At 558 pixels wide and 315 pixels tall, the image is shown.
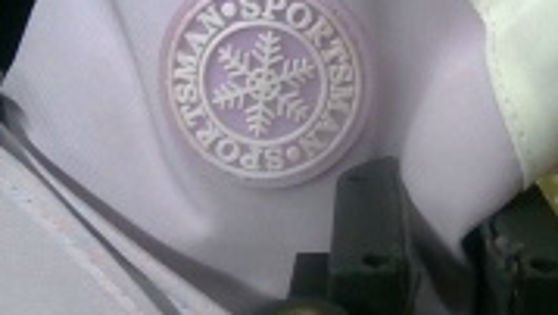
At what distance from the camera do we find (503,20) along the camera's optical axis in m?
0.081

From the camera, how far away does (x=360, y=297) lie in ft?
0.243

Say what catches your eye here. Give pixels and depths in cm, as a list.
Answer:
- round snowflake badge (263,82): 9.0 cm

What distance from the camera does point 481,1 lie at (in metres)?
0.083

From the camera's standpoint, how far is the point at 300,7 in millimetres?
87

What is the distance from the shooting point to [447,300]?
93 mm

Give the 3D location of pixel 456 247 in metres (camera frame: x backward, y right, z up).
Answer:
(-0.092, 0.025, -0.013)

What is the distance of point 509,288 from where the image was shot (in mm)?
74

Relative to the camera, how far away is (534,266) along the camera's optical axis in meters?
0.075

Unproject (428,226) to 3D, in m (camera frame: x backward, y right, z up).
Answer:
(-0.093, 0.021, -0.010)

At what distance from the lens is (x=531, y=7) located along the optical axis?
0.259 ft
